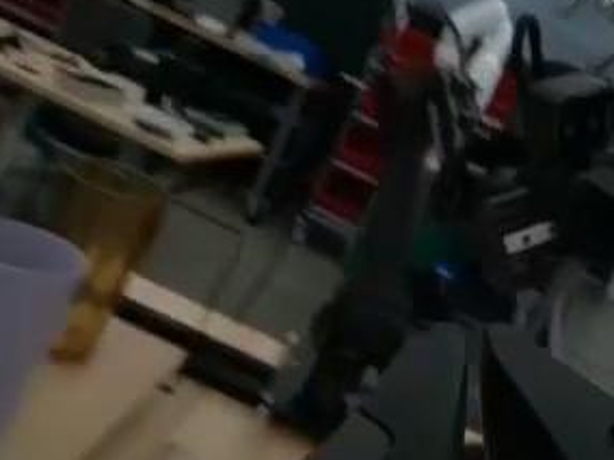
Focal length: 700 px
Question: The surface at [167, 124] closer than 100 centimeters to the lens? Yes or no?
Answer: No

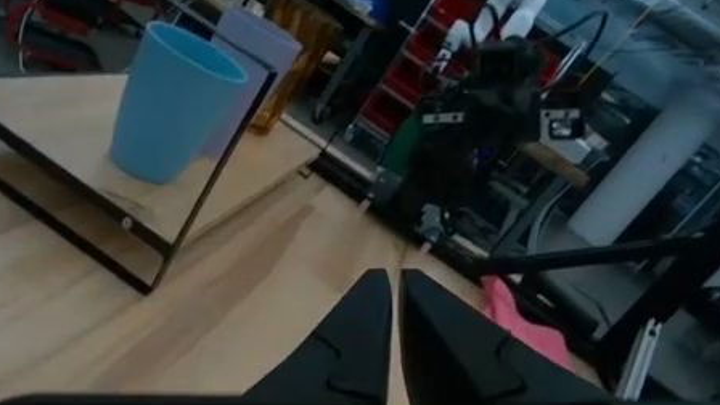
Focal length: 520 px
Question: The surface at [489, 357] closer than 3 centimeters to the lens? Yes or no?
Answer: No

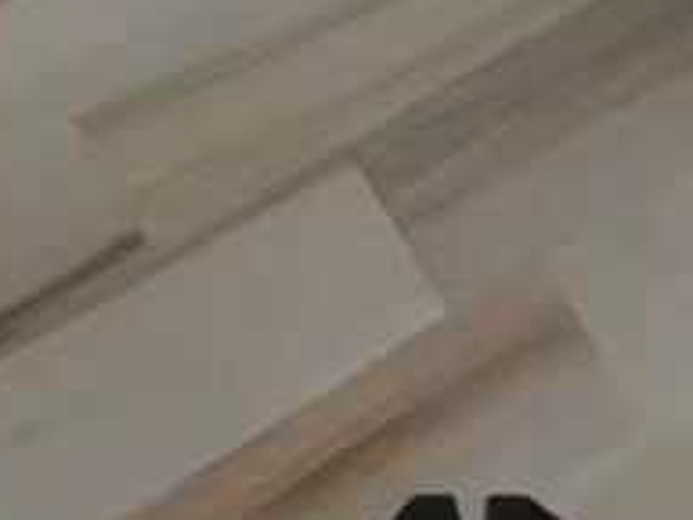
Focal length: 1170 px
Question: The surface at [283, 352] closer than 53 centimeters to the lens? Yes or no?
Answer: Yes

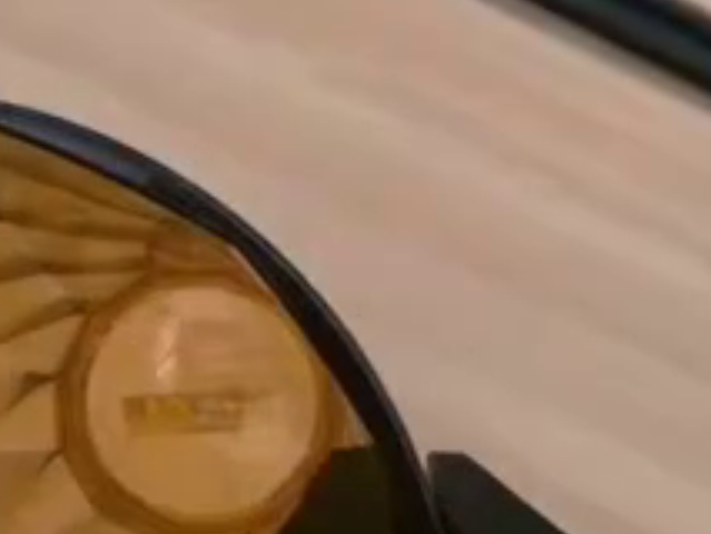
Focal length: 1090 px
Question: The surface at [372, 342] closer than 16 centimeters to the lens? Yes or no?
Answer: No

